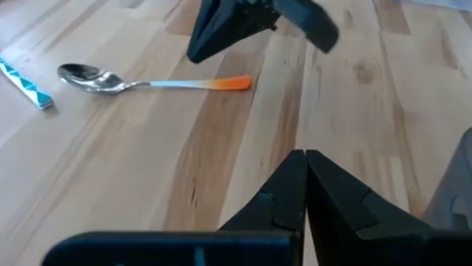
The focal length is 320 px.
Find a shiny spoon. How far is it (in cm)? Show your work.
Pixel: (90, 78)
Opposite edges: (60, 77), (245, 89)
Span in the image = sqrt((245 - 60)^2 + (89 - 77)^2) = 185 px
Actual span: about 16.3 cm
Depth = focal length * actual span / span in the image = 320 * 16.3 / 185 = 28.2 cm
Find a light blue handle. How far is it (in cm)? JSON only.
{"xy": [39, 97], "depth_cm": 27.2}
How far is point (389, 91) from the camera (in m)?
0.33
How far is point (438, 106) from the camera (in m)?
0.32
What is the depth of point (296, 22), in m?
0.22
